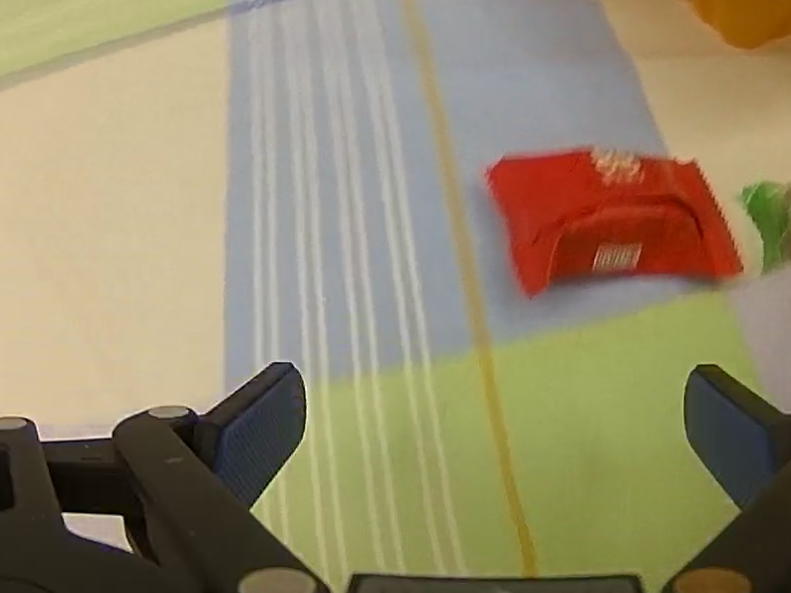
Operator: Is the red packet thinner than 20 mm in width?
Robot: No.
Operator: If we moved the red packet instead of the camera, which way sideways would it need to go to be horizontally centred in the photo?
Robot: Left.
